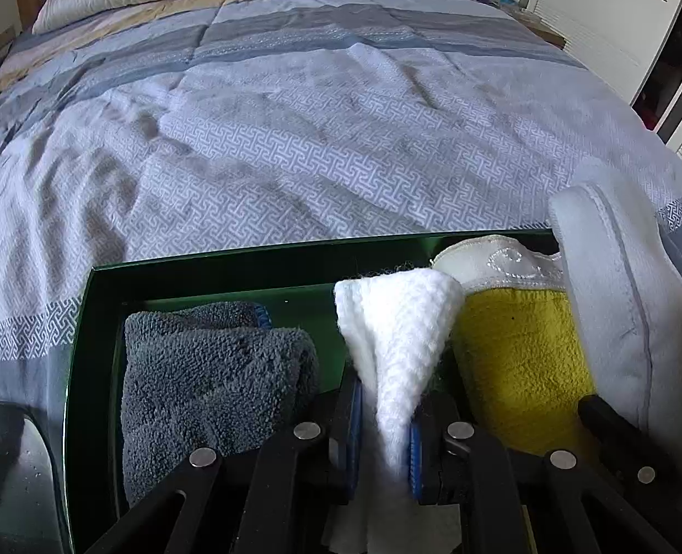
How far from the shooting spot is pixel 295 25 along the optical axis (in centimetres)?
37.1

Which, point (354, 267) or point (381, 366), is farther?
point (354, 267)

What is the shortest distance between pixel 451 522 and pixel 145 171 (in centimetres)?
24.7

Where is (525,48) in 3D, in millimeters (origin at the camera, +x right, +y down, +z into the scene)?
(277, -364, 383)

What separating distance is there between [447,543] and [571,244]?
0.108 metres

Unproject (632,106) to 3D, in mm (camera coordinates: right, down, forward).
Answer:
(961, -593, 712)

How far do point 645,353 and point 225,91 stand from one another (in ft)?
1.059

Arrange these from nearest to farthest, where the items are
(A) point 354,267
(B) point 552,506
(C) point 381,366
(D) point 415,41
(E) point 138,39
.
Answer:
(B) point 552,506, (C) point 381,366, (A) point 354,267, (D) point 415,41, (E) point 138,39

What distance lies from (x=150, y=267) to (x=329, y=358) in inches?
3.38

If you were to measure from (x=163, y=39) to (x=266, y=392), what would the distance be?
1.853 ft

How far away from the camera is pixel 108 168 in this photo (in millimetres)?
195

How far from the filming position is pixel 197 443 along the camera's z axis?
2.93 inches

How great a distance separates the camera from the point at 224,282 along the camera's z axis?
142 millimetres

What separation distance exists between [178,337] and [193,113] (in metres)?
0.217

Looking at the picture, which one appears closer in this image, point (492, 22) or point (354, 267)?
point (354, 267)

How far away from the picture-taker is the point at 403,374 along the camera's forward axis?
83mm

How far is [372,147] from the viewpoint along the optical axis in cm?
20.1

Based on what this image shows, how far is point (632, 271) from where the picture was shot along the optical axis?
7.4 cm

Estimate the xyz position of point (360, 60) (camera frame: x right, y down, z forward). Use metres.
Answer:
(0.014, -0.216, 0.290)

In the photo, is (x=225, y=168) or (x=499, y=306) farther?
(x=225, y=168)

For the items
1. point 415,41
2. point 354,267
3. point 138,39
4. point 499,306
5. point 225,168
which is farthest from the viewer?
point 138,39

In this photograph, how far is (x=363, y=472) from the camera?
82mm

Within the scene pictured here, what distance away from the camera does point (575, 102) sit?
0.285 metres
